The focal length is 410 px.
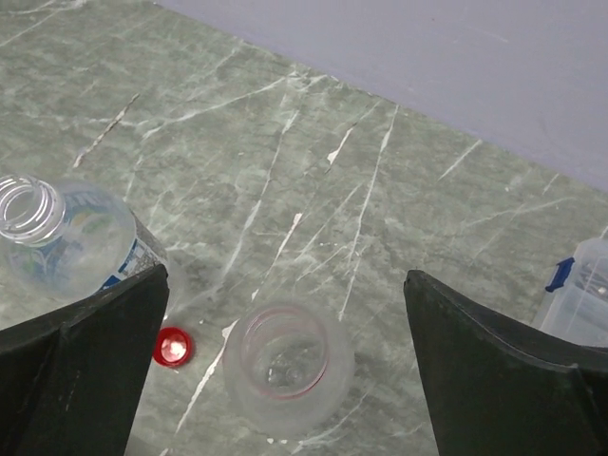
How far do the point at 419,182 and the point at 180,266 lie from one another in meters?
0.241

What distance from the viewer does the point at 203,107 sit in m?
0.436

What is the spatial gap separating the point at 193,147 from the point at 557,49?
1.078 ft

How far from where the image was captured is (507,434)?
0.248 ft

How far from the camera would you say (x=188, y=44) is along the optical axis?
1.531ft

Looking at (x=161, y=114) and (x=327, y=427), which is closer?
(x=327, y=427)

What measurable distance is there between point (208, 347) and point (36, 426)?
27.8cm

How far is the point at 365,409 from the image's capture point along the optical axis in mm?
331

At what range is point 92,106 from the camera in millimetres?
435

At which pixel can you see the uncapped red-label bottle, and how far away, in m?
(289, 366), 0.343 m

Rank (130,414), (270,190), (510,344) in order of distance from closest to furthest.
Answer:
(510,344)
(130,414)
(270,190)

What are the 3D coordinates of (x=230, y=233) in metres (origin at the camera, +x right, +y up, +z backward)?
(-0.069, -0.005, -0.385)

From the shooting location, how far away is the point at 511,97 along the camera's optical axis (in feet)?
1.212

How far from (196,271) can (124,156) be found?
146 mm

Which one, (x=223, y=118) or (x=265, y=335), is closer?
(x=265, y=335)

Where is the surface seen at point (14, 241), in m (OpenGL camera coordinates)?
(-0.137, -0.007, -0.192)

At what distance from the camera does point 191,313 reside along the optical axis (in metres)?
0.358

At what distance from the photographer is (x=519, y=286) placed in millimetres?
368
